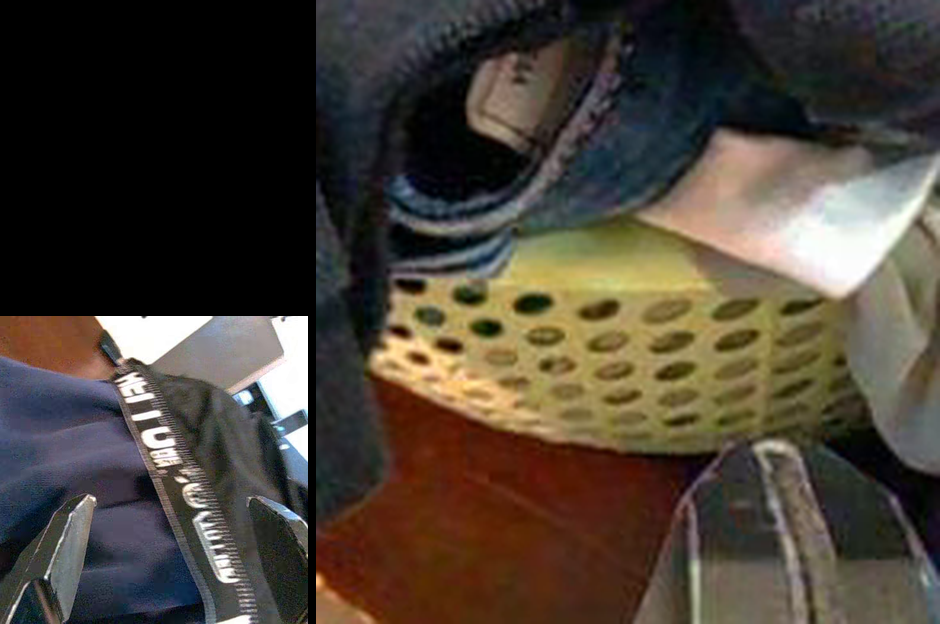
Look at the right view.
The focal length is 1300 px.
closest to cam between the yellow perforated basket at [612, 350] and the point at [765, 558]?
The point at [765, 558]

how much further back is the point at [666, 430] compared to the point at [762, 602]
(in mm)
Approx. 179 millimeters

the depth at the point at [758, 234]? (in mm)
Approx. 173 millimeters

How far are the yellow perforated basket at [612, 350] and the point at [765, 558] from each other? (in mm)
Approx. 148 millimeters

